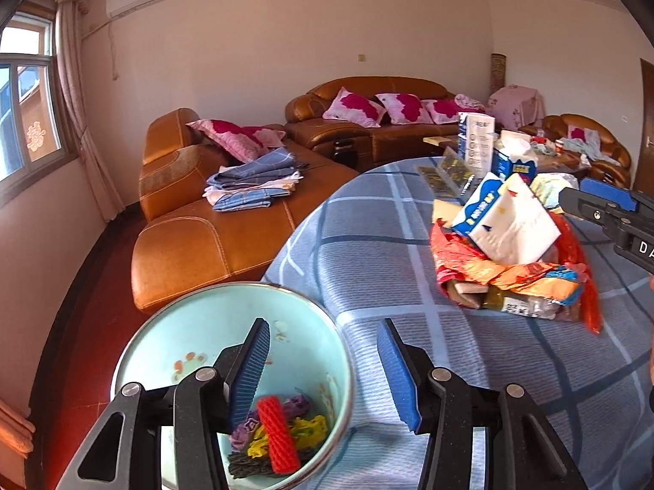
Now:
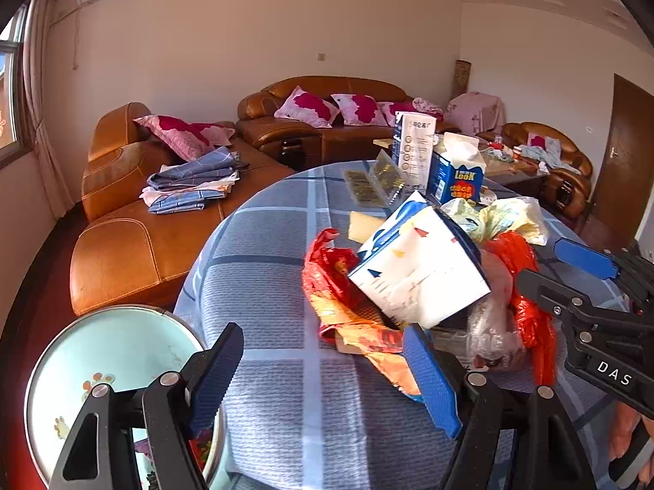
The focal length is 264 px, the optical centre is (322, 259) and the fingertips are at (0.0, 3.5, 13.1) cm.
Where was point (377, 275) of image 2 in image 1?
[489, 230]
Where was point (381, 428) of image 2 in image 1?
[492, 360]
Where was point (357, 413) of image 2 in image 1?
[474, 349]
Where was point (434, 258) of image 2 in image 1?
[523, 212]
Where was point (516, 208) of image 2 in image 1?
[558, 186]
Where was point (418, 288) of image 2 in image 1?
[515, 239]
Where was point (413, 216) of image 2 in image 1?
[502, 184]
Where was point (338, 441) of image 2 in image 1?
[463, 371]
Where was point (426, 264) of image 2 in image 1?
[519, 218]
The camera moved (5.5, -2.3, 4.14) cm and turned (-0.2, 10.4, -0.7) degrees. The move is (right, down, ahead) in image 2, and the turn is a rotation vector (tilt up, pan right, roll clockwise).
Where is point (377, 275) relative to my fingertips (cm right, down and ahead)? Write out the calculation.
In image 1: (489, 230)
Lens distortion: too large to triangulate
Estimated depth ≈ 15.5 cm
Right of the camera = (x - centre x) * depth / focal length = (377 - 322) * 15.5 / 264 = 3.2 cm
Down from the camera = (y - centre y) * depth / focal length = (275 - 259) * 15.5 / 264 = 0.9 cm
From the fingertips = (right, down, depth) - fingertips = (3.2, 0.9, 15.5) - (0.0, 3.5, 13.1) = (3.2, -2.6, 2.4) cm
Would the fingertips close on that exact spot? no
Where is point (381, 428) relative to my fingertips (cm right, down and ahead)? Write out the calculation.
In image 1: (492, 360)
Lens distortion: large, but it mostly cancels out here
Without the rotation = (492, 360) rotated by (0.2, -10.4, 0.7) degrees = (429, 351)
Shift in y = 351 - 428 = -77 px
Pixels from centre = 351 - 259 = 92 px
Depth = (focal length * move down - pixels from centre * move ahead) / shift = (264 * (-2.3) - 92 * 4.14) / (-77) = (-607.2 - 380.88) / (-77) = -988.08 / (-77) = 12.8 cm
Right of the camera ≈ 3.4 cm
Down from the camera ≈ 9.9 cm
From the fingertips = (right, down, depth) - fingertips = (3.4, 9.9, 12.8) - (0.0, 3.5, 13.1) = (3.4, 6.4, -0.3) cm
Would the fingertips close on that exact spot? no
